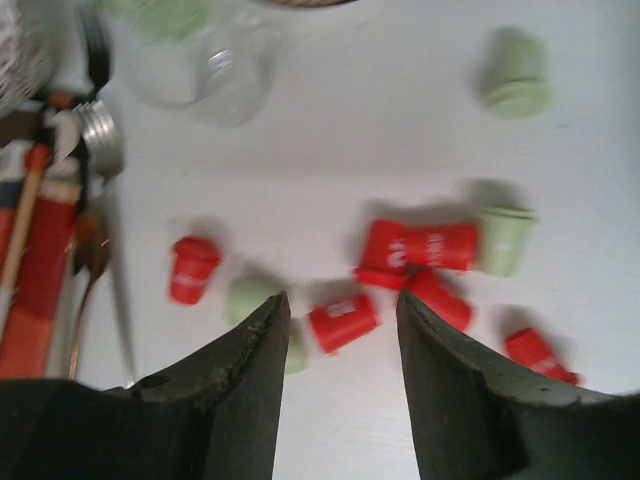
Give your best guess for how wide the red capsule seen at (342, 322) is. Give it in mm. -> 28 mm
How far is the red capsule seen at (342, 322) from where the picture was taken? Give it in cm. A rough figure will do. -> 25 cm
